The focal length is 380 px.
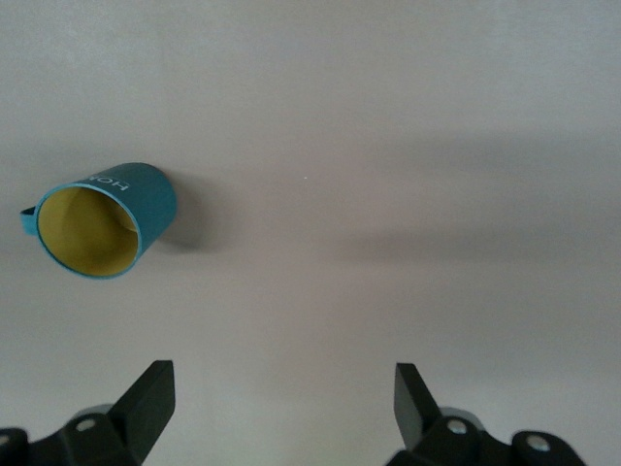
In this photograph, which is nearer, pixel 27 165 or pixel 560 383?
pixel 27 165

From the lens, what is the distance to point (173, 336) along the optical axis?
0.45m

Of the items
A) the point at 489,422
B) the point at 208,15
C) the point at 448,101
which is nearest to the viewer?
the point at 208,15

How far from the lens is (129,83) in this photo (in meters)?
0.34

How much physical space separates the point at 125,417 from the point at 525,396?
51.9 cm

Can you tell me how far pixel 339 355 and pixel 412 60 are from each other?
332 mm

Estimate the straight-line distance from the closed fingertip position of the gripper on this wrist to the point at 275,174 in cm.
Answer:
24.1

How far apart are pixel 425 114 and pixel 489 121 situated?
2.42 inches

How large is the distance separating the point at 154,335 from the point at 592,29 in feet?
1.76

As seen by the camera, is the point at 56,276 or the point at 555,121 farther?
the point at 56,276

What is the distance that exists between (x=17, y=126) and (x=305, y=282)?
321 mm

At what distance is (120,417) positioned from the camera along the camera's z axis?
0.370ft

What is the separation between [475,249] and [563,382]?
23.3 cm

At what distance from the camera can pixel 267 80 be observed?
338 millimetres

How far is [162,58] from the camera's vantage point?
33.2 centimetres

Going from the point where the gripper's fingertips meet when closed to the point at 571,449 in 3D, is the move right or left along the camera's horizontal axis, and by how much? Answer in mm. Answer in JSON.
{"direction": "right", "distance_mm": 77}

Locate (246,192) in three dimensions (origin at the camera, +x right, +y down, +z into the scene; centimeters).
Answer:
(-6.7, -4.2, 37.9)

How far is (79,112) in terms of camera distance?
1.150 ft

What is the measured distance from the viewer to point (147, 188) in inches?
13.19

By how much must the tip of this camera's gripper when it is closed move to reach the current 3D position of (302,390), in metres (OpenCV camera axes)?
(-0.003, 0.140, 0.315)

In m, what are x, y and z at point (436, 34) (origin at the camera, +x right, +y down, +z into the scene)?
(0.107, -0.174, 0.323)

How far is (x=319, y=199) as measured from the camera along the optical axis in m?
0.38

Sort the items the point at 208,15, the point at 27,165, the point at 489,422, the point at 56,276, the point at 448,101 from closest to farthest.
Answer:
the point at 208,15, the point at 448,101, the point at 27,165, the point at 56,276, the point at 489,422

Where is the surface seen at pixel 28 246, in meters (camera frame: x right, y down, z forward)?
(-0.310, 0.013, 0.405)

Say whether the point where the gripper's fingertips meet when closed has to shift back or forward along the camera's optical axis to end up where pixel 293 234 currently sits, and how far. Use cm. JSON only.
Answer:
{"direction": "forward", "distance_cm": 23.2}

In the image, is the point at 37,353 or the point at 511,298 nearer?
the point at 511,298

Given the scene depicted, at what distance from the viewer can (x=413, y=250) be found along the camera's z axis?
1.320 feet
